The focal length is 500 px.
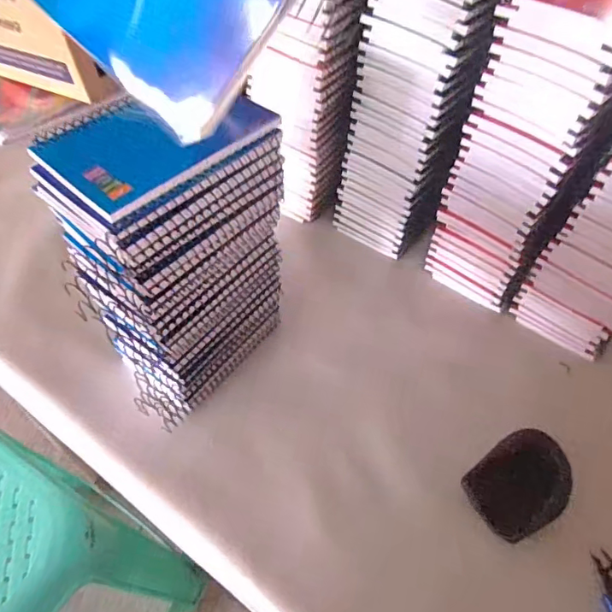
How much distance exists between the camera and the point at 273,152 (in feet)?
1.08

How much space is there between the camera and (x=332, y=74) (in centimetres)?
45.8

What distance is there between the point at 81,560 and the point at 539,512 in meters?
0.54

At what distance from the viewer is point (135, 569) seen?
2.414 feet

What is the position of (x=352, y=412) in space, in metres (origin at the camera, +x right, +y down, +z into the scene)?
(0.041, 0.094, 0.439)

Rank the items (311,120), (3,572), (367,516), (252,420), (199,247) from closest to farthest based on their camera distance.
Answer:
(199,247), (367,516), (252,420), (311,120), (3,572)

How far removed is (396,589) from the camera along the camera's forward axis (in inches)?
14.51

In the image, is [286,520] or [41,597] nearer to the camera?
[286,520]

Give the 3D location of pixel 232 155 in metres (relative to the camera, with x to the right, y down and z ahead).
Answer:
(-0.046, -0.093, 0.310)

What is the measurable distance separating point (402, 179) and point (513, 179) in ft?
0.35

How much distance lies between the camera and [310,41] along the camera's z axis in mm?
431

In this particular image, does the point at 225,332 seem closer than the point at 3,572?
Yes

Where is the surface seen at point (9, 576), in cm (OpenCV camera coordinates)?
(-33.8, 30.9, 57.0)

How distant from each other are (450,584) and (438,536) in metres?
0.03

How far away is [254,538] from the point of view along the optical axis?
1.289ft

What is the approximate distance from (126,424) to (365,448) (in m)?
0.21

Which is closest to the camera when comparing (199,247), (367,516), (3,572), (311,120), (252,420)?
(199,247)

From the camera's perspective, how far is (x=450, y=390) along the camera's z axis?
0.46 metres

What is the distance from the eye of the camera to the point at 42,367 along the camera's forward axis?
46.8 cm

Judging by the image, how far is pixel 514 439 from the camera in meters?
0.42

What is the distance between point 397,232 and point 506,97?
0.18 m

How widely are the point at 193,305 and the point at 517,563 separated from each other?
0.31 metres

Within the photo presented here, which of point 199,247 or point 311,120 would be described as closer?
point 199,247
